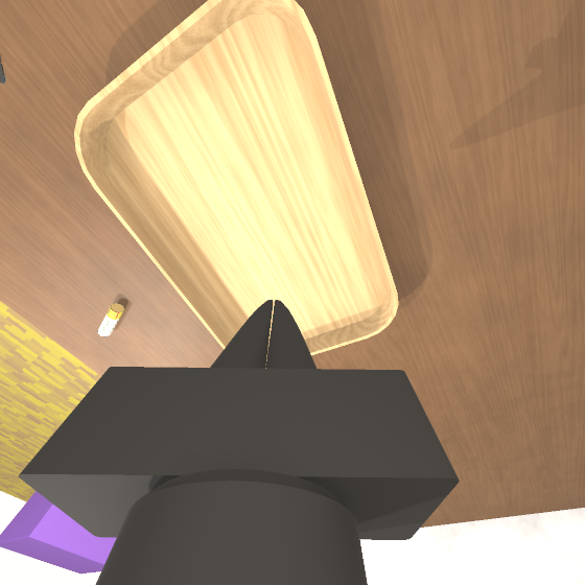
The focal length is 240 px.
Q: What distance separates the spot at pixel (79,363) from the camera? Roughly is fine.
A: 158 cm or so.
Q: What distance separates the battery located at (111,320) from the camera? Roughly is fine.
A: 28 cm or so.
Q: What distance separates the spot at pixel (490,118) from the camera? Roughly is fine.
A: 18 cm or so.
